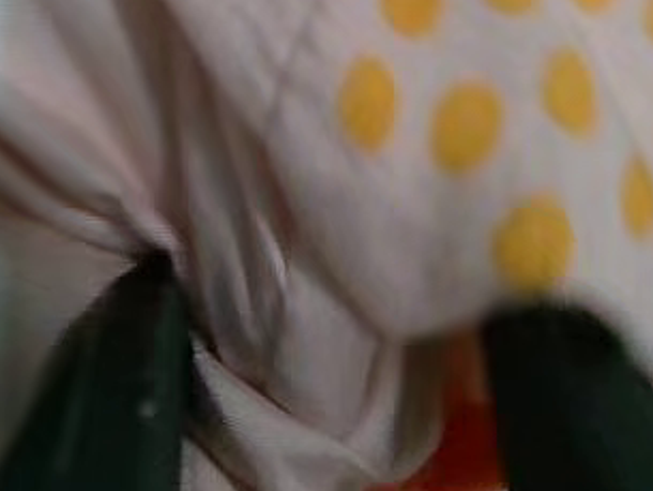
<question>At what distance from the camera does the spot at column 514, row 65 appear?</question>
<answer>around 8.8 cm</answer>
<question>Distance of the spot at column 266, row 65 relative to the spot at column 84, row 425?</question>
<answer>around 3.8 cm</answer>
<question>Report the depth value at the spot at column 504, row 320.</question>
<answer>around 8.9 cm</answer>
